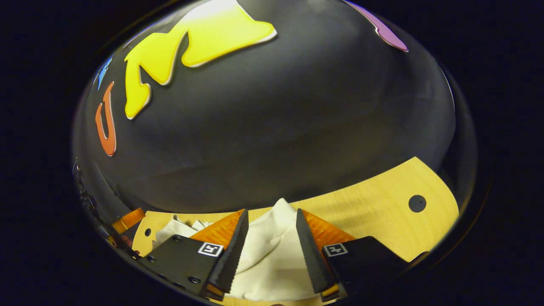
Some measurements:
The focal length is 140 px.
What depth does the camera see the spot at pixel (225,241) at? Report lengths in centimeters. Roughly 7.6 cm.
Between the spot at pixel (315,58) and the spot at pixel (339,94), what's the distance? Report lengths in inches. Just about 2.9 in.
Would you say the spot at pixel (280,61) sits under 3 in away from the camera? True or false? false
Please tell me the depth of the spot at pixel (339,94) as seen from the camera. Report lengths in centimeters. The spot at pixel (339,94) sits about 17.7 cm away.
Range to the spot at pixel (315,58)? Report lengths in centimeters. It's about 14.6 cm away.
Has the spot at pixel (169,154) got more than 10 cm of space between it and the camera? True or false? true
